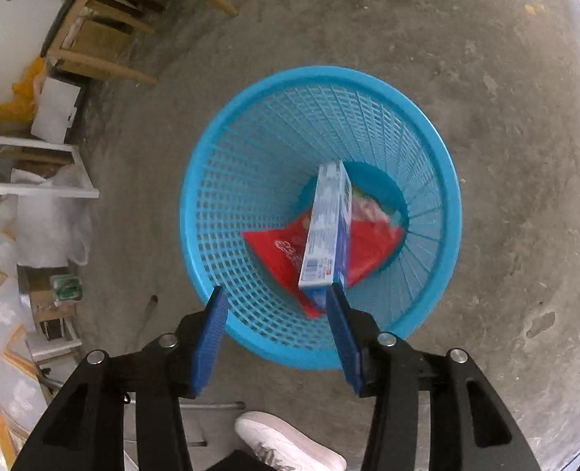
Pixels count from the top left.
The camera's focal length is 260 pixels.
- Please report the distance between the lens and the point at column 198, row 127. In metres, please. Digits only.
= 0.525
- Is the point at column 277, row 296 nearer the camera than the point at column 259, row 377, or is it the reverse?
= point at column 277, row 296
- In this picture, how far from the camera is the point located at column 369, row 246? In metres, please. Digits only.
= 0.309
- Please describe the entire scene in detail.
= A round blue plastic basket with slotted sides stands on a grey concrete floor, holding a narrow white and blue box on top of some red material. Two black gripper fingers extend into view from the bottom edge, with a light-coloured shoe visible between them. Various items, including pale rails and whitish plastic-like material, are cluttered along the left side.
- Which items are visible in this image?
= Blue basket, white and blue box, red material, black gripper fingers, shoe, concrete floor.
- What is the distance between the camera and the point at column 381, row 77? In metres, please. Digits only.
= 0.339
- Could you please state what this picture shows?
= The picture shows a black two-fingered gripper over a blue plastic basket that contains a white and blue box and some red material.
